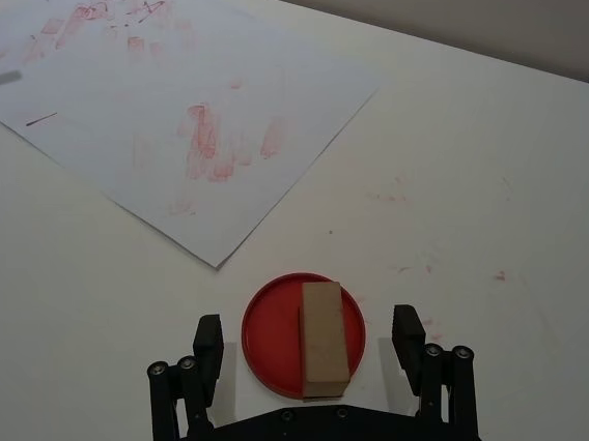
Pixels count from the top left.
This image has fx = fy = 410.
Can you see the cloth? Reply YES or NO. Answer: NO
Is a white table in the frame? Reply YES or NO. Answer: YES
